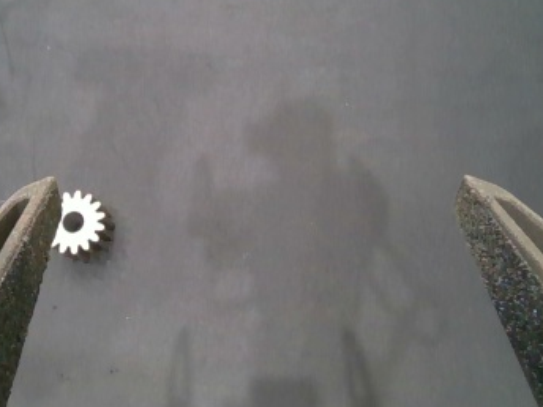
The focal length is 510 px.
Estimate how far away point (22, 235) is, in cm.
10.2
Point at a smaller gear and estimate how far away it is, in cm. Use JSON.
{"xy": [86, 226], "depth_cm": 33.3}
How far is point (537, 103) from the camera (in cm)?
35.6
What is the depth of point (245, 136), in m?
0.37
